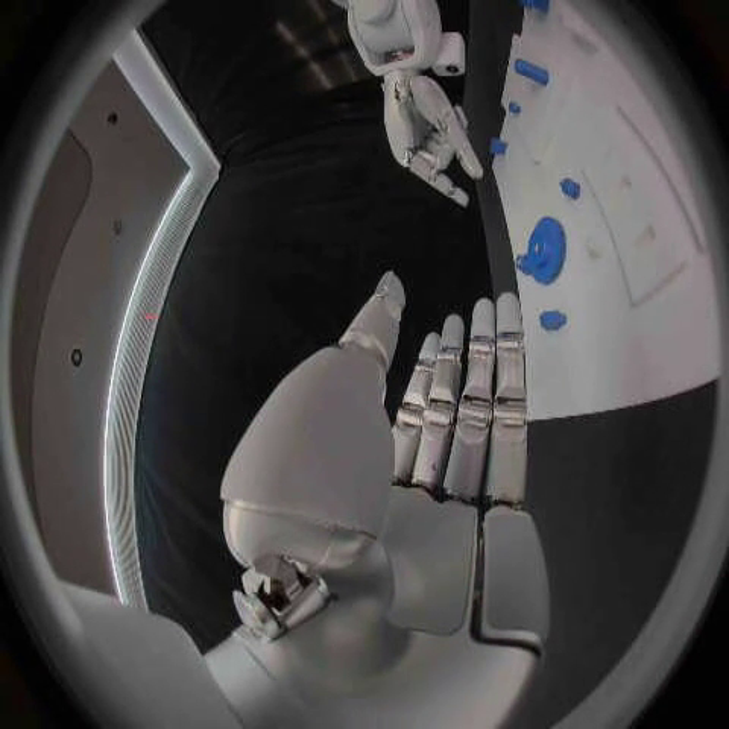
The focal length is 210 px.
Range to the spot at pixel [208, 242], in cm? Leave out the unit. 105.2
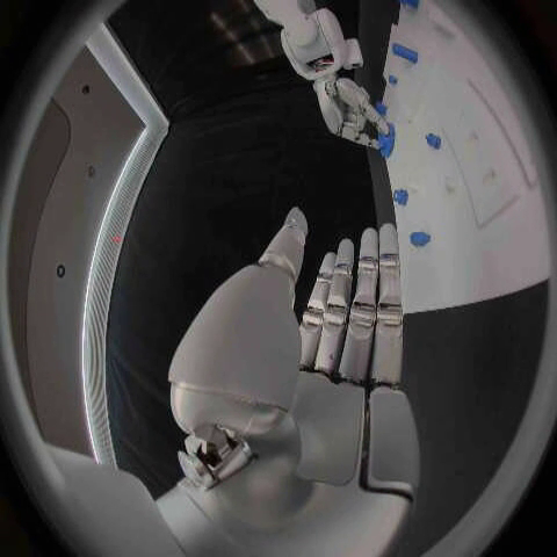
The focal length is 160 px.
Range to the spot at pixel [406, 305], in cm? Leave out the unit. 21.0
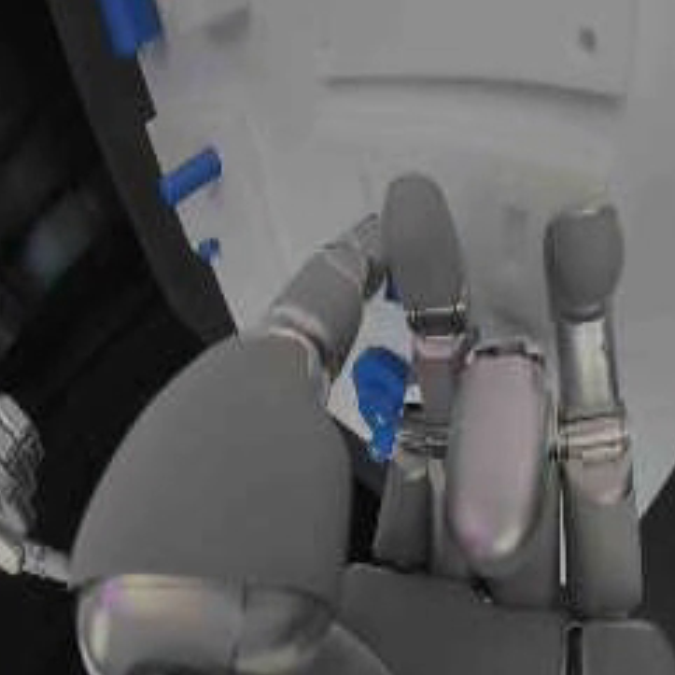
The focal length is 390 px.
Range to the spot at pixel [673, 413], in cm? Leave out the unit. 10.3
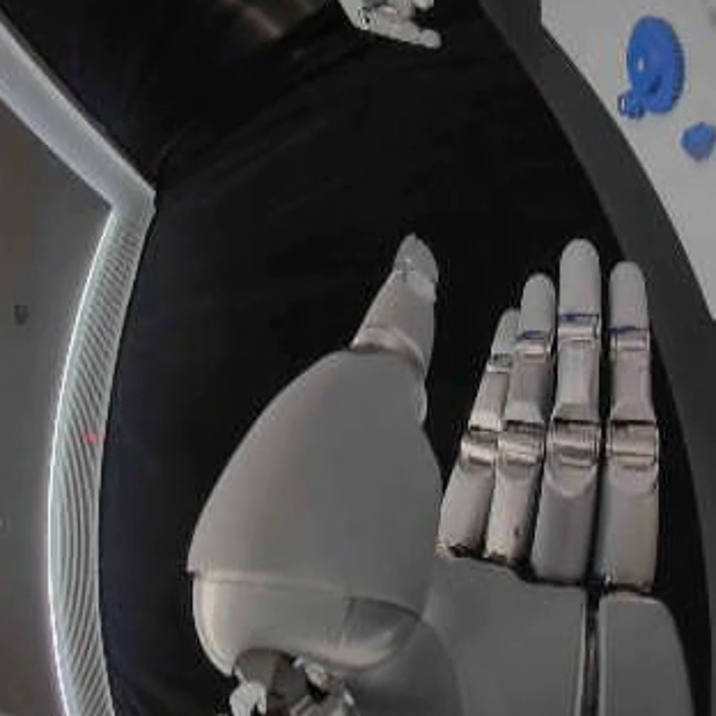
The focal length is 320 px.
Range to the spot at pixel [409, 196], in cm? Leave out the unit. 88.0
